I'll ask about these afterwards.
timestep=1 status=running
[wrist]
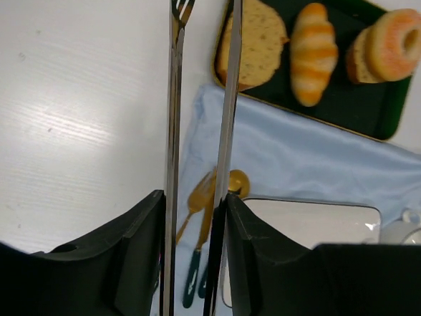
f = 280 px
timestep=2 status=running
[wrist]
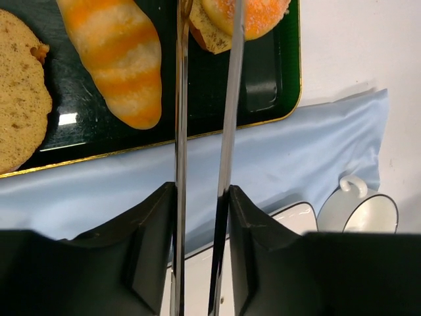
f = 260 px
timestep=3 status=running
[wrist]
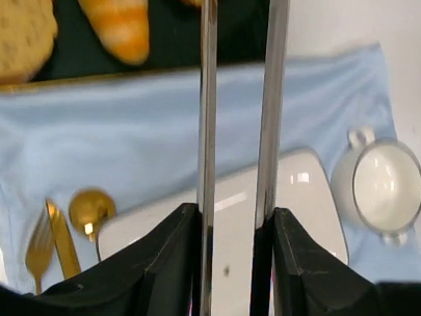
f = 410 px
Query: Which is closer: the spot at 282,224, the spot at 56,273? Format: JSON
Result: {"value": "spot at 282,224"}
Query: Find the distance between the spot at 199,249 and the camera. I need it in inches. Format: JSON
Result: {"value_in": 5.2}
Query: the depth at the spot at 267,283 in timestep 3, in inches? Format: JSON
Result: {"value_in": 5.0}
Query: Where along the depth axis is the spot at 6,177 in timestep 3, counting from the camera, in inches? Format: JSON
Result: {"value_in": 14.1}
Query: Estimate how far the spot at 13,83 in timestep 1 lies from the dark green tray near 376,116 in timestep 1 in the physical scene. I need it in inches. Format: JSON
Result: {"value_in": 19.4}
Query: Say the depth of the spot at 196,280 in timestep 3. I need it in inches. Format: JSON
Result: {"value_in": 5.0}
